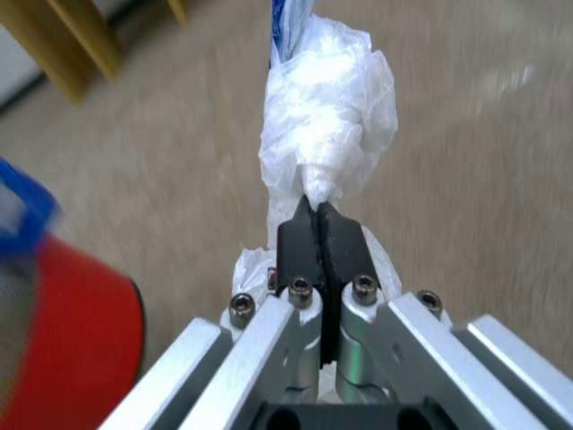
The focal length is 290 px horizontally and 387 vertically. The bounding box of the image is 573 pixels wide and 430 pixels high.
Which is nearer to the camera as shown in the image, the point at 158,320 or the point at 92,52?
the point at 158,320

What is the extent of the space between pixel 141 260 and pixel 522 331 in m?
0.562

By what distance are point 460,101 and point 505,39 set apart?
0.352 ft

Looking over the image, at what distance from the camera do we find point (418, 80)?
462 mm

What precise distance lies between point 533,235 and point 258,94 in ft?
1.584

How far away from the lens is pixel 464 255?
333mm

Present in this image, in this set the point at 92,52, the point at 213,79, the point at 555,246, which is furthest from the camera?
the point at 92,52

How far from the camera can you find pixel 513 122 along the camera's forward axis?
14.79 inches

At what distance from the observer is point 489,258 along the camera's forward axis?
0.323 meters

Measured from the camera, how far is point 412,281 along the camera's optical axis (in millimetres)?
344

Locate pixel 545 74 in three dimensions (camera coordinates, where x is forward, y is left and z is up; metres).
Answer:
(0.384, -0.343, 0.142)

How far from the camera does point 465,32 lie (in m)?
0.465

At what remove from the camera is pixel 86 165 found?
2.535ft

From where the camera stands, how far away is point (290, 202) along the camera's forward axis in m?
0.137

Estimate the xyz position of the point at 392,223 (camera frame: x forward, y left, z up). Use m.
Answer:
(0.382, -0.139, -0.005)

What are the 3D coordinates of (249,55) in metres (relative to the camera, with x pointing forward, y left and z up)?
(0.678, 0.086, 0.284)

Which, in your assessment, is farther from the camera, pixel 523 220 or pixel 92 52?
pixel 92 52

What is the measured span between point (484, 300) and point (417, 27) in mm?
376

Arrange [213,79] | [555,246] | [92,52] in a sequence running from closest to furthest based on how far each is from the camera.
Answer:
[555,246] → [213,79] → [92,52]

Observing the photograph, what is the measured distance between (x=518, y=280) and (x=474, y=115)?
0.603ft

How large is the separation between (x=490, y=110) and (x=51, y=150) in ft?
3.712

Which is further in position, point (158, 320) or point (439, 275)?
point (158, 320)

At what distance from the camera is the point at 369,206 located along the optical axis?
40.5 centimetres
